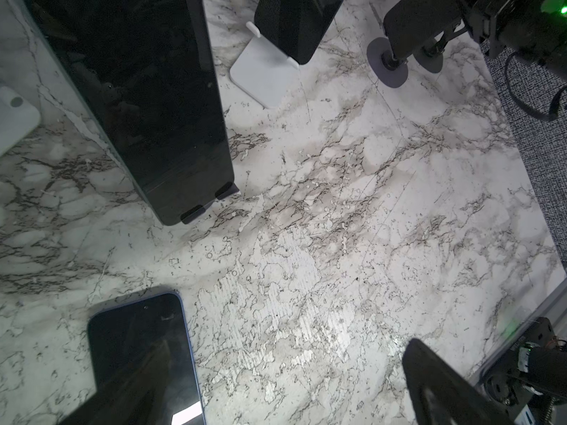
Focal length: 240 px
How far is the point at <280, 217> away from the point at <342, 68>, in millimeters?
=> 241mm
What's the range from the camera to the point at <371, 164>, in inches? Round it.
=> 14in
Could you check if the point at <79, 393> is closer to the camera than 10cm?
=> no
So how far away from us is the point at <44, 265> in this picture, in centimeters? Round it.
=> 19cm
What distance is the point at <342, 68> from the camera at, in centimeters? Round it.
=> 36cm
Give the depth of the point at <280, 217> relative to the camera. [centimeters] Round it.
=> 28cm
